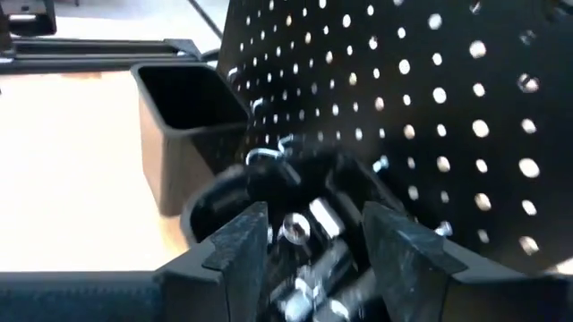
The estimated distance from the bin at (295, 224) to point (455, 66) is 12.0 centimeters.
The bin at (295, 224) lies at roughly 17.6 centimeters from the camera.
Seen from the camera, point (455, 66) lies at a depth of 13.8 centimeters.
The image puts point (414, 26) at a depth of 14.9 centimeters.
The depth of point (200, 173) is 27.2 centimeters.
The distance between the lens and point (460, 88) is 13.9 centimeters.
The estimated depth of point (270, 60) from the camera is 24.6 centimeters.
